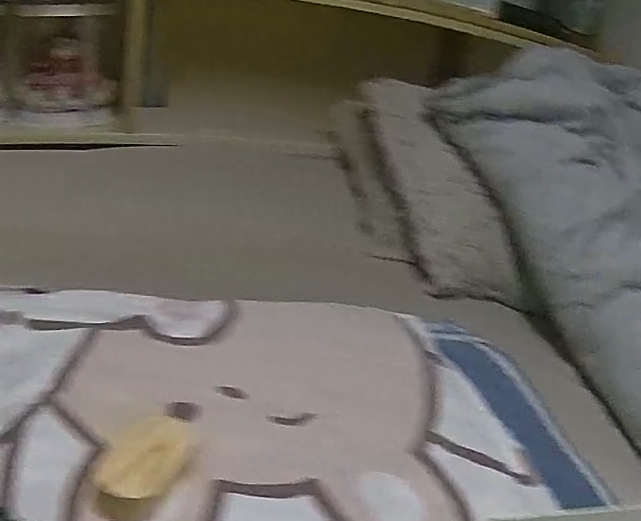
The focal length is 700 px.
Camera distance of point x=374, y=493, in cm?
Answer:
46.8 centimeters
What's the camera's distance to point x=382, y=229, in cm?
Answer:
97.6 centimeters
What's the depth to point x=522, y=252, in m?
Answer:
0.887 meters
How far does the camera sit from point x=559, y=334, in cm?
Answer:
84.9 centimeters
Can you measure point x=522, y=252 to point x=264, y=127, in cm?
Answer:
58.4 centimeters
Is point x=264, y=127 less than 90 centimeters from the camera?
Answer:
No
